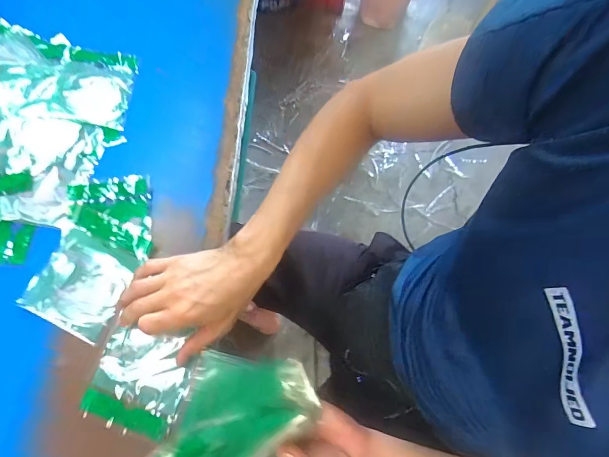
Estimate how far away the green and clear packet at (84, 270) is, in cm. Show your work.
Edge pixels: (138, 175), (66, 332)
Actual size ≈ 21.5 cm
Size in the image = √((138 − 66)² + (332 − 175)²) = 173 px
Focal length ≈ 330 px
Distance from the camera = focal length × actual size ÷ size in the image = 330 × 21.5 ÷ 173 = 41.0 cm
